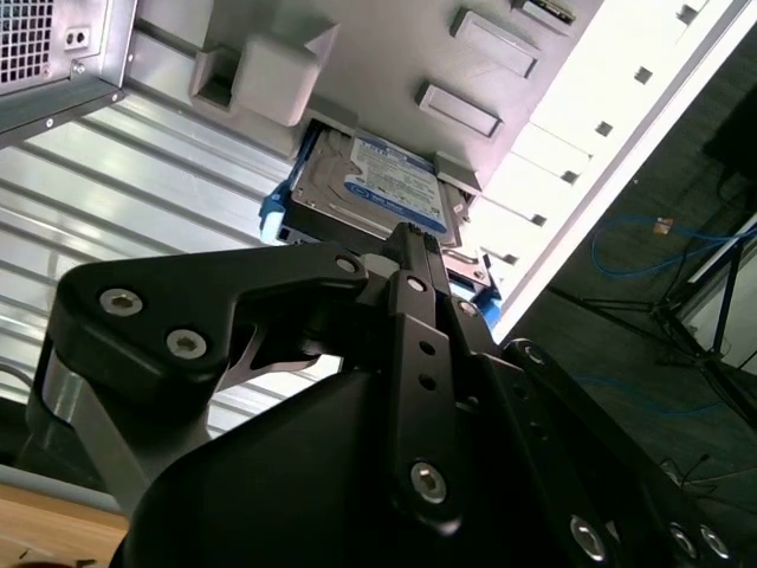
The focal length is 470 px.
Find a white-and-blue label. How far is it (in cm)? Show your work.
Pixel: (395, 180)
Opposite edges: (352, 159), (441, 201)
Apparent size = √((441 − 352)² + (201 − 159)²) = 98 px
True size ≈ 5.7 cm
Distance from the camera = focal length × true size ÷ apparent size = 470 × 5.7 ÷ 98 = 27.3 cm
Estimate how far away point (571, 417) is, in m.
0.104
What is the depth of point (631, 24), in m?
0.295
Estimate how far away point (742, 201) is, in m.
1.207
